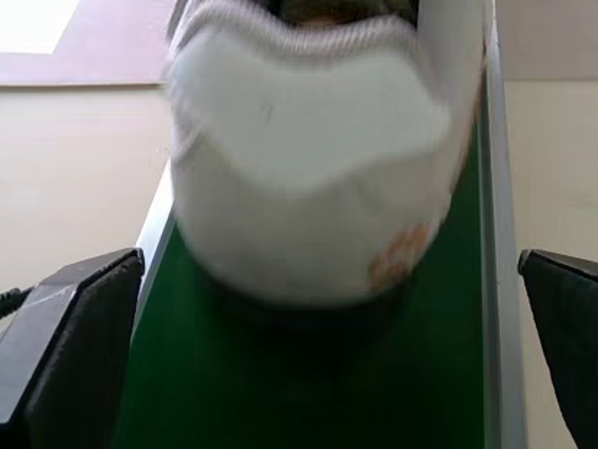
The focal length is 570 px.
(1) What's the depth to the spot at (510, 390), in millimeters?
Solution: 111 mm
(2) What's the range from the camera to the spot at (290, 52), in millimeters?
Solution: 83 mm
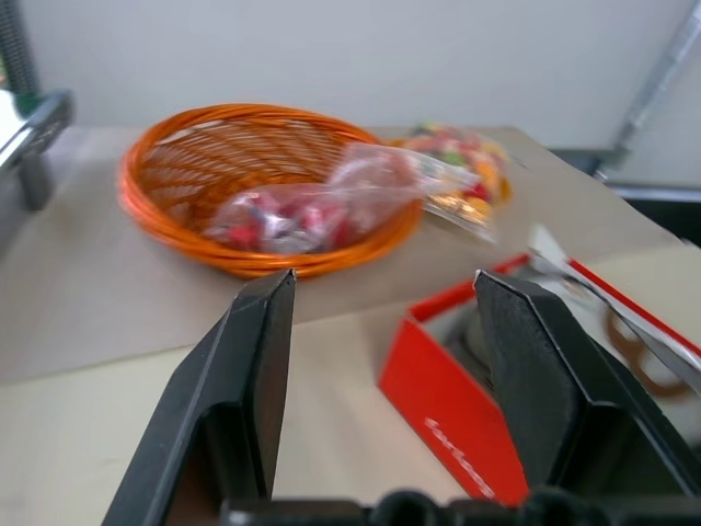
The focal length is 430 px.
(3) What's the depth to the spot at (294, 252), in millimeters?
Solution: 329 mm
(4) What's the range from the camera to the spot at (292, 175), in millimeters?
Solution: 469 mm
